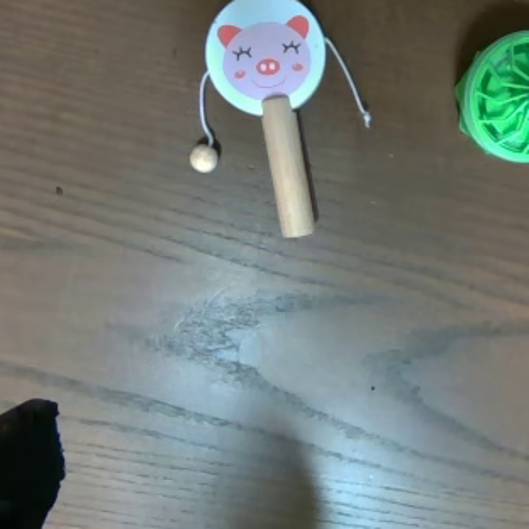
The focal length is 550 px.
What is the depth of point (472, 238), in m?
0.255
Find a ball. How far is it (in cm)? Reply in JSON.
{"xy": [204, 153], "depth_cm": 23.7}
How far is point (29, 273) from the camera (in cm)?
25.3
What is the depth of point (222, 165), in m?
0.246
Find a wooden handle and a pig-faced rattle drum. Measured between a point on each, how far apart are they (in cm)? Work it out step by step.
Wooden handle: at (280, 117), depth ≈ 22.9 cm
Pig-faced rattle drum: at (268, 43), depth ≈ 22.6 cm
Offset across the image ≈ 3.1 cm
Depth offset = 22.9 − 22.6 = 0.3 cm
Distance = √(offset across the image² + depth offset²) = √(3.1² + 0.3²) = 3.1 cm
